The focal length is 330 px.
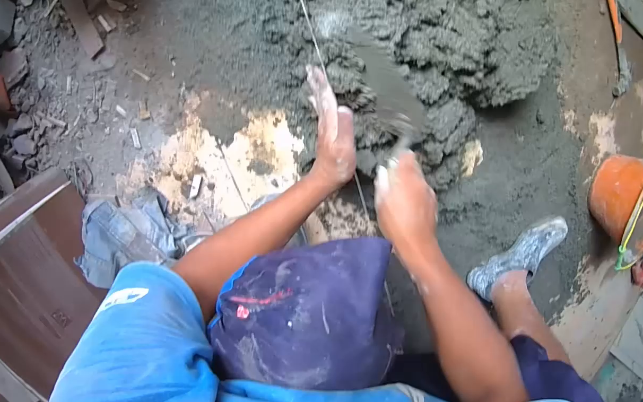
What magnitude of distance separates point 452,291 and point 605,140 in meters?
0.713

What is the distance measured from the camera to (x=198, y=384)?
0.171 m

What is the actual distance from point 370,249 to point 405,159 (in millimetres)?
220

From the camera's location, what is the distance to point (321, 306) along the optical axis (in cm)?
19.7

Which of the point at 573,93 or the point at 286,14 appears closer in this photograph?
the point at 286,14

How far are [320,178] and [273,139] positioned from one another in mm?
156

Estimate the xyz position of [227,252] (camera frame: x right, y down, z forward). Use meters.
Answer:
(-0.111, 0.063, 0.376)

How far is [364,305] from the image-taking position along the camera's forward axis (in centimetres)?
20.4

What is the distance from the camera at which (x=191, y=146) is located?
51.2 cm

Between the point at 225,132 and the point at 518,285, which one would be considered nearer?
the point at 225,132

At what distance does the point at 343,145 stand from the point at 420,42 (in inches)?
7.84

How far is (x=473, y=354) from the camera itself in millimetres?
304

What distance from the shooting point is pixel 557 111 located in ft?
1.827

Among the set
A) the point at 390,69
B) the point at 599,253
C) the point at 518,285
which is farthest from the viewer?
the point at 599,253

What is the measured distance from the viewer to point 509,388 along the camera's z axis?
278mm

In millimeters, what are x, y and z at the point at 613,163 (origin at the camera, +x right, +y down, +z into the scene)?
(762, -74, 590)

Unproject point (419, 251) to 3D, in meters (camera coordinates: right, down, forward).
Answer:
(0.116, 0.061, 0.375)

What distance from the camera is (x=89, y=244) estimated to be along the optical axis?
1.493ft

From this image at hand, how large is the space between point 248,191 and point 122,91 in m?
0.283

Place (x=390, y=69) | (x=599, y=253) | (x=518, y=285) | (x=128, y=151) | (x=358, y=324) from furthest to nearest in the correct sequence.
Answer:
1. (x=599, y=253)
2. (x=518, y=285)
3. (x=128, y=151)
4. (x=390, y=69)
5. (x=358, y=324)

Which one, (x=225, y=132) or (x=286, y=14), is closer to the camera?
(x=286, y=14)

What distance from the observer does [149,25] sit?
1.339ft

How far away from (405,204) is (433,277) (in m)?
0.097
